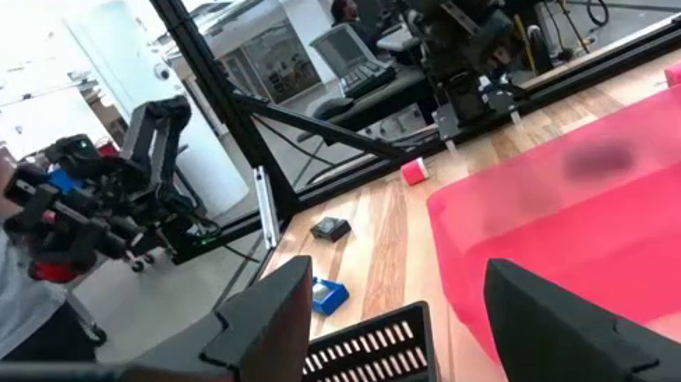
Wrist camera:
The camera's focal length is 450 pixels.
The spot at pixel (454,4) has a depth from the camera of 494 millimeters.
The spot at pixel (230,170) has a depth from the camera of 4173 millimeters.
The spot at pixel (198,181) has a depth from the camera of 4161 millimeters.
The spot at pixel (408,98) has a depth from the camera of 1165 millimeters.
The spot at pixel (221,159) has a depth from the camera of 4144 millimeters.
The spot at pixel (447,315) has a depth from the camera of 385 millimeters.
